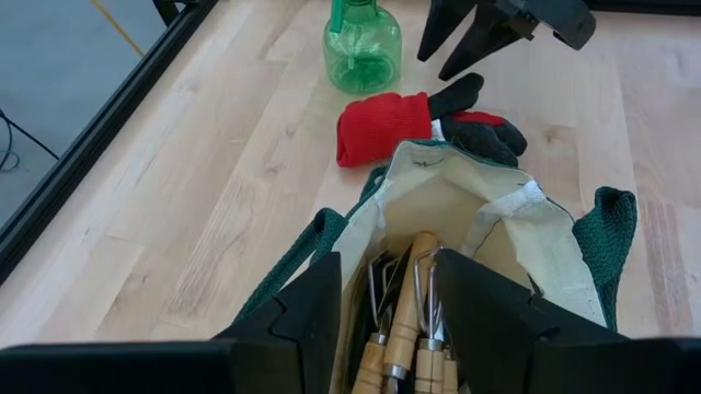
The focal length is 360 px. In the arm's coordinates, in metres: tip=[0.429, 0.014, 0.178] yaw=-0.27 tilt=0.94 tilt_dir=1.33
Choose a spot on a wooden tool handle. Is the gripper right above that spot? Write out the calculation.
Wooden tool handle: pixel (405, 323)
Spot straight below the gripper: (381, 347)
Gap right in the image ≈ 0.015 m
Gap up in the image ≈ 0.011 m
Image right, in the arm's axes = (cos(yaw), sin(yaw)) = (cos(-0.27), sin(-0.27)) = (0.964, -0.267)
Image up, in the arm's axes = (-sin(yaw), cos(yaw)) = (0.267, 0.964)
Move = gap right * image right + gap up * image up = 0.015 * (0.964, -0.267) + 0.011 * (0.267, 0.964) = (0.017, 0.007) m
New position = tip + move = (0.429, 0.014) + (0.017, 0.007) = (0.446, 0.021) m
Distance to move = sqrt(0.017^2 + 0.007^2) = 0.018 m
Lined up (within 0.02 m)? 0.018 < 0.02, so yes
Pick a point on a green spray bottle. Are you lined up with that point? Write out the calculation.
Green spray bottle: pixel (362, 31)
Spot straight below the gripper: (381, 347)
Gap right in the image ≈ -0.006 m
Gap up in the image ≈ 0.300 m
Image right, in the arm's axes = (cos(yaw), sin(yaw)) = (cos(-0.27), sin(-0.27)) = (0.964, -0.267)
Image up, in the arm's axes = (-sin(yaw), cos(yaw)) = (0.267, 0.964)
Move = gap right * image right + gap up * image up = -0.006 * (0.964, -0.267) + 0.300 * (0.267, 0.964) = (0.074, 0.291) m
New position = tip + move = (0.429, 0.014) + (0.074, 0.291) = (0.503, 0.305) m
Distance to move = sqrt(0.074^2 + 0.291^2) = 0.300 m
Lined up (within 0.02 m)? 0.300 >= 0.02, so no
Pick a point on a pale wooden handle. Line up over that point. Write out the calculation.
Pale wooden handle: pixel (429, 357)
Spot straight below the gripper: (381, 347)
Gap right in the image ≈ 0.028 m
Gap up in the image ≈ -0.006 m
Image right, in the arm's axes = (cos(yaw), sin(yaw)) = (cos(-0.27), sin(-0.27)) = (0.964, -0.267)
Image up, in the arm's axes = (-sin(yaw), cos(yaw)) = (0.267, 0.964)
Move = gap right * image right + gap up * image up = 0.028 * (0.964, -0.267) + (-0.006) * (0.267, 0.964) = (0.025, -0.013) m
New position = tip + move = (0.429, 0.014) + (0.025, -0.013) = (0.454, 0.001) m
Distance to move = sqrt(0.025^2 + (-0.013)^2) = 0.028 m
Lined up before the move (within 0.02 m)? 0.028 >= 0.02, so no
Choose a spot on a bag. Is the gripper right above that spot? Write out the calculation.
Bag: pixel (446, 193)
Spot straight below the gripper: (381, 347)
Gap right in the image ≈ 0.038 m
Gap up in the image ≈ 0.068 m
Image right, in the arm's axes = (cos(yaw), sin(yaw)) = (cos(-0.27), sin(-0.27)) = (0.964, -0.267)
Image up, in the arm's axes = (-sin(yaw), cos(yaw)) = (0.267, 0.964)
Move = gap right * image right + gap up * image up = 0.038 * (0.964, -0.267) + 0.068 * (0.267, 0.964) = (0.055, 0.055) m
New position = tip + move = (0.429, 0.014) + (0.055, 0.055) = (0.484, 0.069) m
Distance to move = sqrt(0.055^2 + 0.055^2) = 0.078 m
Lined up (within 0.02 m)? 0.078 >= 0.02, so no
